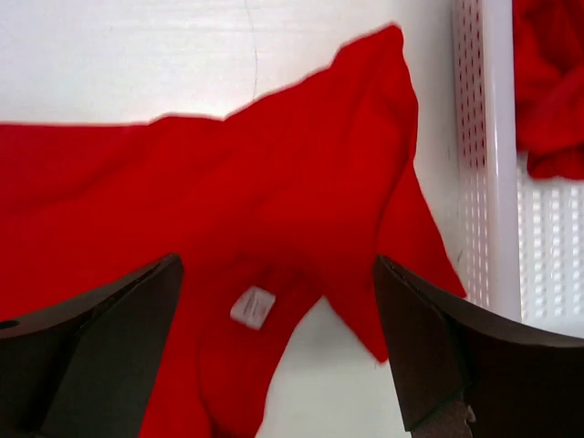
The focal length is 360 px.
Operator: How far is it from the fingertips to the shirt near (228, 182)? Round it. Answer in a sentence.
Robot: Distance from the claw tips to the shirt near (228, 182) is estimated at 12 cm.
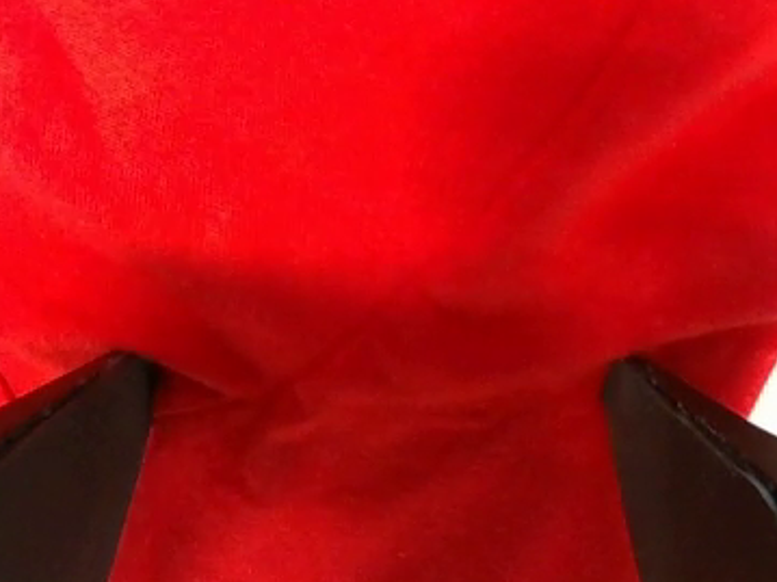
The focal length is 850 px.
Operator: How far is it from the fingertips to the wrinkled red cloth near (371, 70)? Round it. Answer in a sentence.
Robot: Distance from the claw tips to the wrinkled red cloth near (371, 70) is estimated at 5 cm.
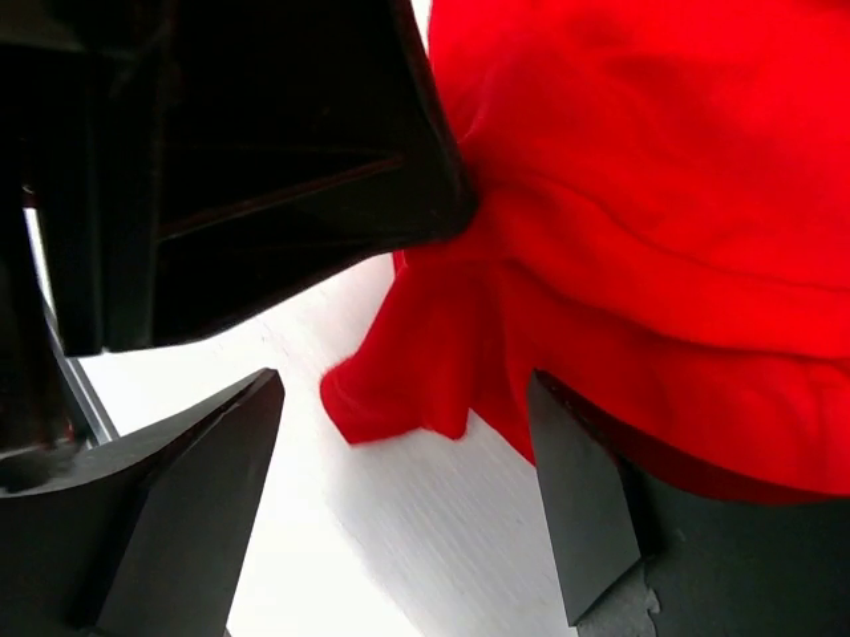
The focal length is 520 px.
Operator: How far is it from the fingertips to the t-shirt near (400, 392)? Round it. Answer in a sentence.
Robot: Distance from the claw tips to the t-shirt near (400, 392) is estimated at 4 cm.
